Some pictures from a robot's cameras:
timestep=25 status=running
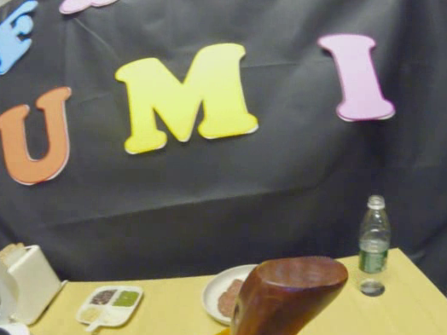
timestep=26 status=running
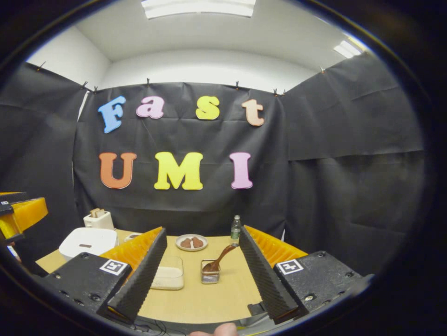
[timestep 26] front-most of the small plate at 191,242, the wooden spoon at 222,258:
wooden spoon
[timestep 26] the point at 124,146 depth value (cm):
97
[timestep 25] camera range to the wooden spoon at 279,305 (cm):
7
